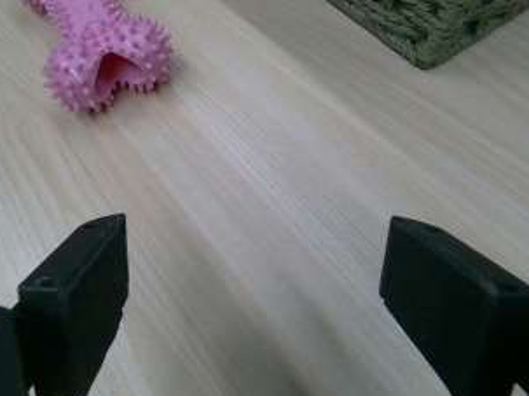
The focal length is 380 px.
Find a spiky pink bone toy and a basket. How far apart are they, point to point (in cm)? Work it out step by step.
Spiky pink bone toy: pixel (110, 51), depth ≈ 16.3 cm
Basket: pixel (426, 30), depth ≈ 16.4 cm
Gap in the image plane ≈ 13.7 cm
Depth gap = 16.4 - 16.3 = 0.1 cm
Straight-line distance = √(gap in the image plane² + depth gap²) = √(13.7² + 0.1²) = 13.7 cm
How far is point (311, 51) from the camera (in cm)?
18.8
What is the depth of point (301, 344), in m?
0.129
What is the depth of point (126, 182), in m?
0.163
